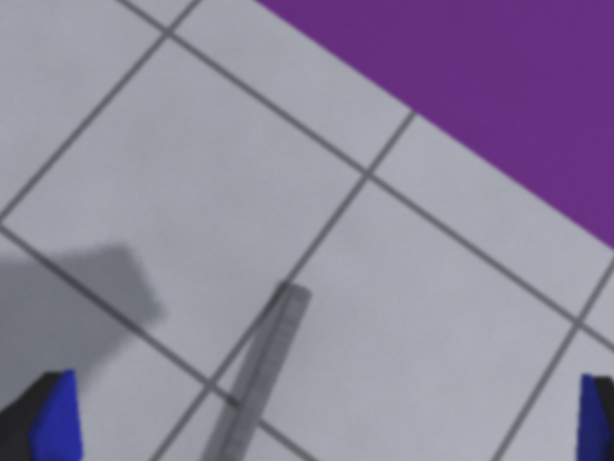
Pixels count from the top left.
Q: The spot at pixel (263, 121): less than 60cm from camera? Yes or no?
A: yes
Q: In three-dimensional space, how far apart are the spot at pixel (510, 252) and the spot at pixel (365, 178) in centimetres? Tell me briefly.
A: roughly 3.8cm
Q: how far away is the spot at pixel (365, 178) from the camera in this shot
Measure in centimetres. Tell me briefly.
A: 23.9cm from the camera.
